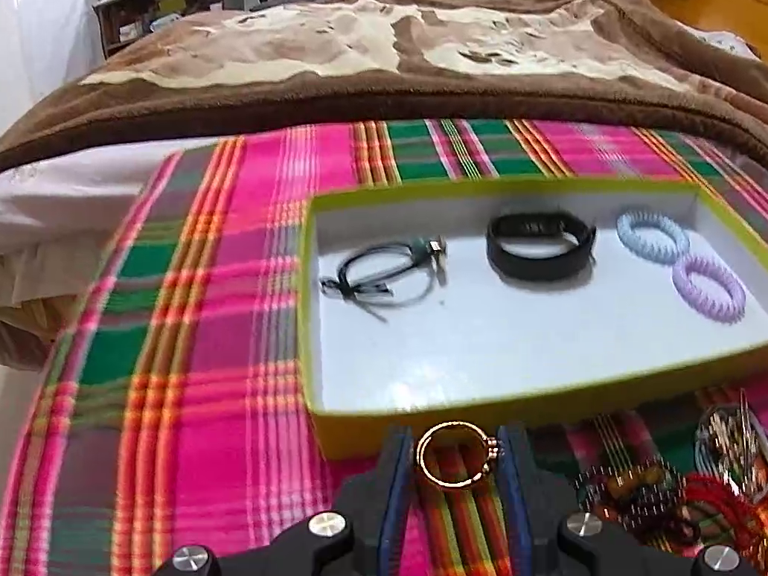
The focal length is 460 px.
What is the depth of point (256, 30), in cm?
95.0
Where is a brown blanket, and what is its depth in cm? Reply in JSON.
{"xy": [586, 53], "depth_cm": 103.4}
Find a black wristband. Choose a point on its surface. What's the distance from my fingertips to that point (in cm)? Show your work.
Where the fingertips would meet: at (451, 438), depth ~ 13.1 cm
Black wristband: at (565, 265), depth ~ 24.5 cm
Forward = object depth - fingertip depth = 24.5 - 13.1 = 11.4 cm
Right of the fingertips ~ 6.2 cm
Down from the fingertips ~ -6.4 cm
Straight-line distance = sqrt(forward**2 + right**2 + down**2) = sqrt(11.4**2 + 6.2**2 + (-6.4)**2) = 14.5 cm
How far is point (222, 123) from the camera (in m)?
0.46
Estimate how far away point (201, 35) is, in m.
0.94
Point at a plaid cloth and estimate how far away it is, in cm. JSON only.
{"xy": [168, 429], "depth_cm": 16.8}
